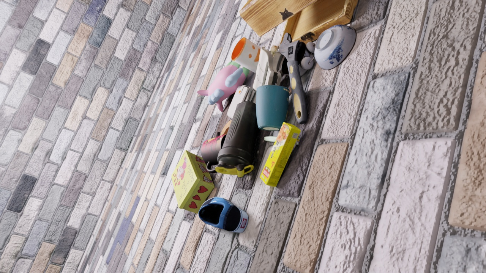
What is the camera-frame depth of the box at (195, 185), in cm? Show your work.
Edge pixels: (203, 160), (179, 208)
Actual size across the view ≈ 18.3 cm
Apparent size = √((203 - 179)² + (208 - 160)²) = 54 px
Focal length ≈ 350 px
Distance = focal length × actual size / apparent size = 350 × 18.3 / 54 = 118.6 cm
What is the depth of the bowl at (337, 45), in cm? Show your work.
Edge pixels: (335, 25), (335, 67)
Actual size across the view ≈ 9.8 cm
Apparent size = 67 - 25 = 42 px
Distance = focal length × actual size / apparent size = 350 × 9.8 / 42 = 81.7 cm
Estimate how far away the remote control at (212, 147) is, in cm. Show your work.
Edge pixels: (217, 132), (208, 167)
Actual size across the view ≈ 12.2 cm
Apparent size = √((217 - 208)² + (167 - 132)²) = 36 px
Distance = focal length × actual size / apparent size = 350 × 12.2 / 36 = 118.6 cm
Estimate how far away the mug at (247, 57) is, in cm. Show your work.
Edge pixels: (234, 47), (258, 60)
Actual size across the view ≈ 9.0 cm
Apparent size = √((258 - 234)² + (60 - 47)²) = 27 px
Distance = focal length × actual size / apparent size = 350 × 9.0 / 27 = 116.7 cm
